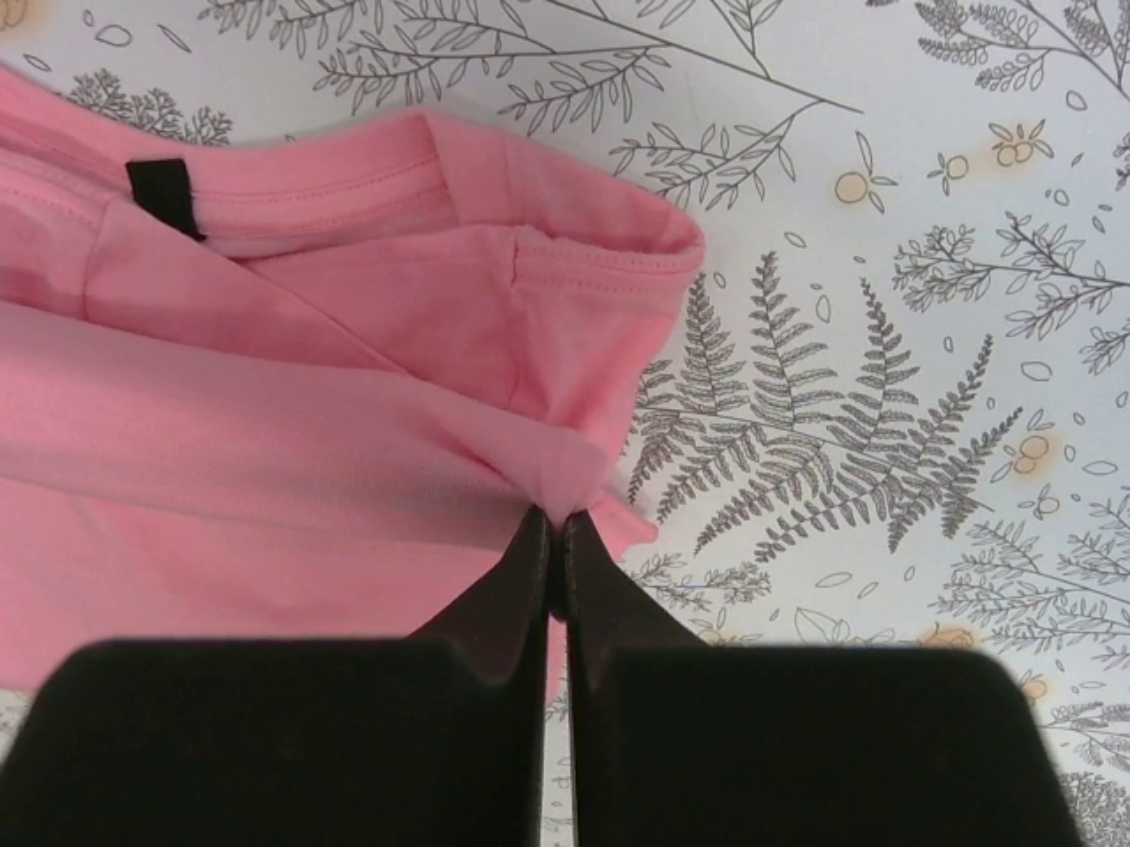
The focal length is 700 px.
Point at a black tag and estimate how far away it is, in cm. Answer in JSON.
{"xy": [163, 189], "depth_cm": 18.1}
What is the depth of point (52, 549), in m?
0.21
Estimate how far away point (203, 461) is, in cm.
15.7
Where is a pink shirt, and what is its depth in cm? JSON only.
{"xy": [288, 424], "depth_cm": 15.4}
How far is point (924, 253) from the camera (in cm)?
19.1
